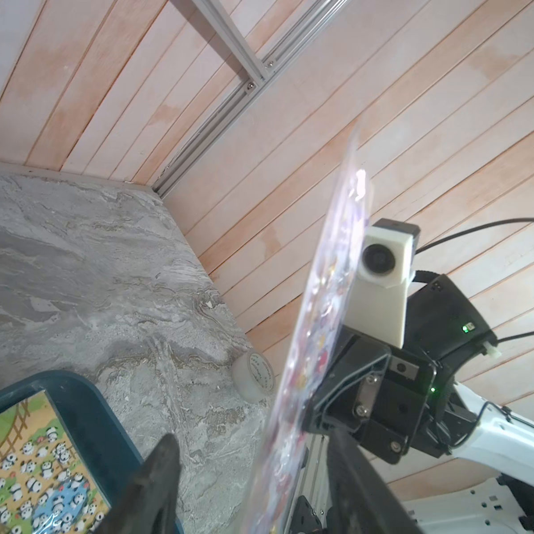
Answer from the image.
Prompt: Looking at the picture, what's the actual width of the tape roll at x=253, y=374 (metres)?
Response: 0.092 m.

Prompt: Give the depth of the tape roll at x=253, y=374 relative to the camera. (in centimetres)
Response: 60.7 cm.

